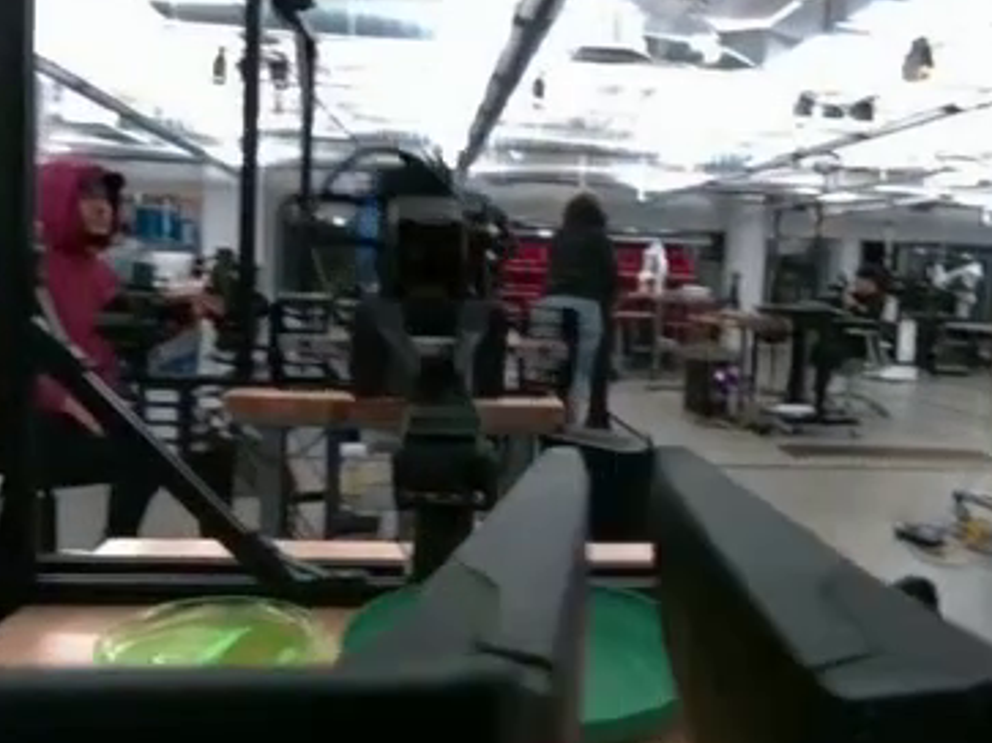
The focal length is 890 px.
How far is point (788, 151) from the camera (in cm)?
530.0
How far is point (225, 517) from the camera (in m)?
0.747
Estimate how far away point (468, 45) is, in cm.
501.2
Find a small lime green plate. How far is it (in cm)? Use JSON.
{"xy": [247, 632], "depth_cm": 66.2}
